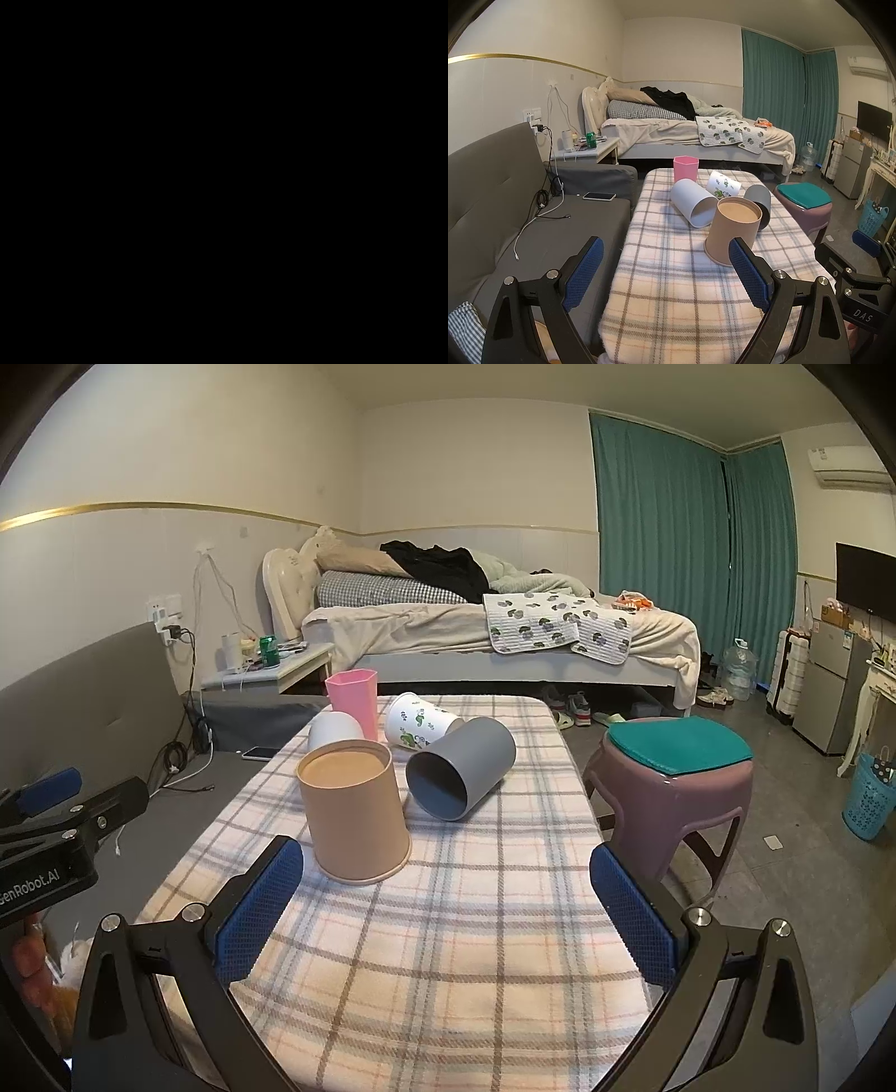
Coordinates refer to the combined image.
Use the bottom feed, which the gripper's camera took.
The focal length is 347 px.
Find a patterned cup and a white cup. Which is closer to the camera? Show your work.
Patterned cup: at (420, 719), depth ≈ 40.5 cm
White cup: at (335, 729), depth ≈ 34.8 cm
Compare the depths: 34.8 < 40.5
Answer: white cup
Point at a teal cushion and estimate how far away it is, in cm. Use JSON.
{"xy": [679, 745], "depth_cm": 50.9}
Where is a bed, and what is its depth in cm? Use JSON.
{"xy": [504, 633], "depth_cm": 143.9}
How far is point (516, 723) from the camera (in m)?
0.51
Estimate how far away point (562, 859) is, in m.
0.26
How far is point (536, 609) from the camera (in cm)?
142.9
